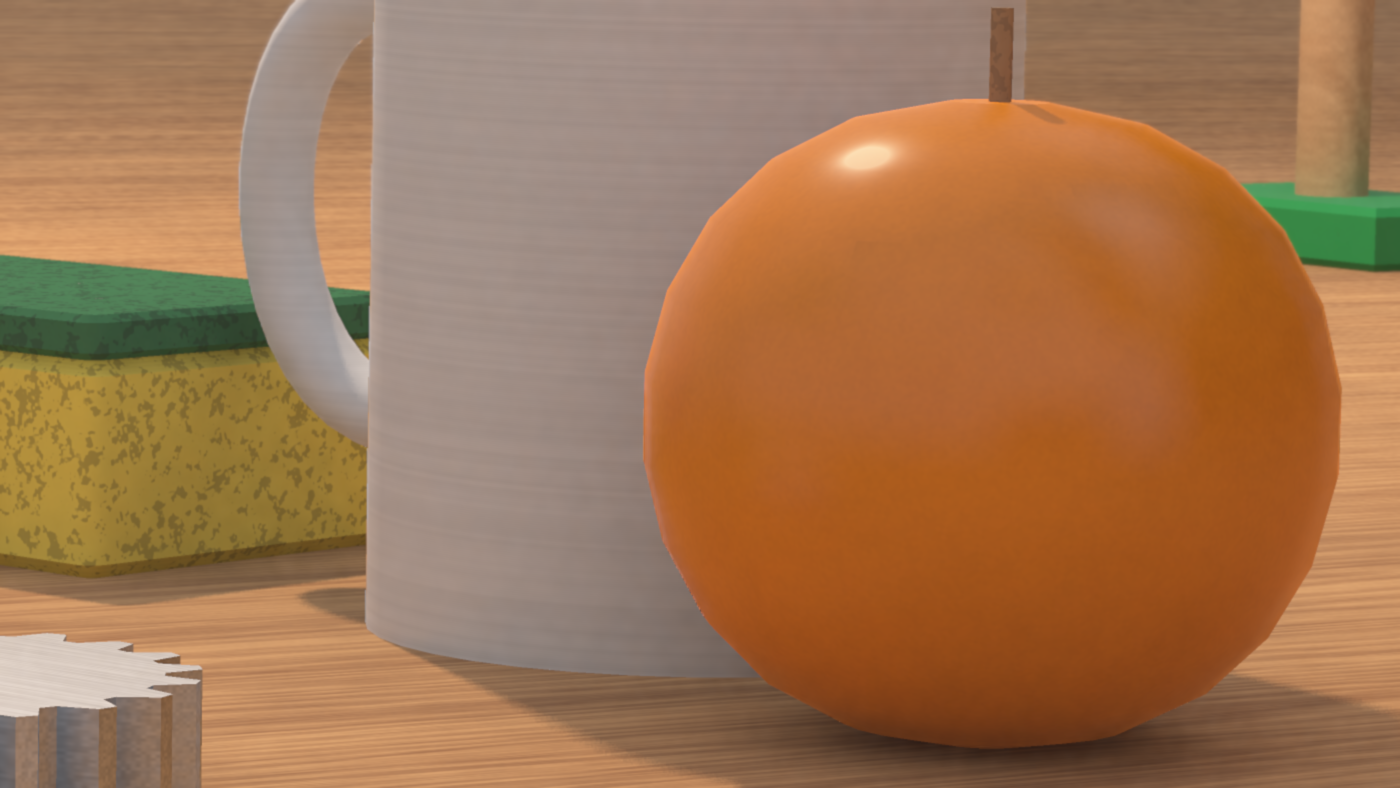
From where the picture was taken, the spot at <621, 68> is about 62.4 centimetres away.
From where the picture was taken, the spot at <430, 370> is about 64.1 centimetres away.
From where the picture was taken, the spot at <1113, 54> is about 249.8 centimetres away.
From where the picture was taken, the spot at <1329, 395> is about 57.3 centimetres away.
